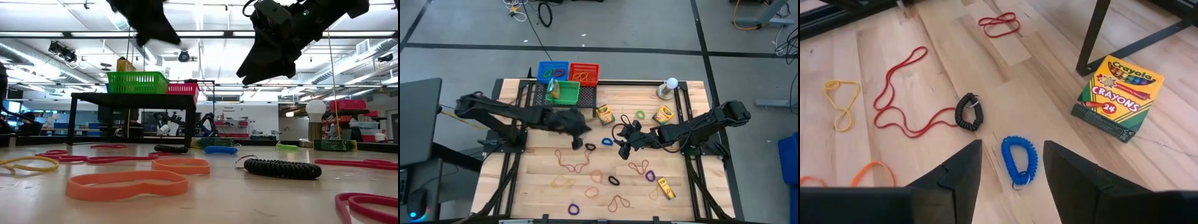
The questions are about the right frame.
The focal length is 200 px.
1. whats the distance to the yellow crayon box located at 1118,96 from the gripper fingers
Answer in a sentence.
Right now, the yellow crayon box located at 1118,96 is 19.0 cm from the gripper tips.
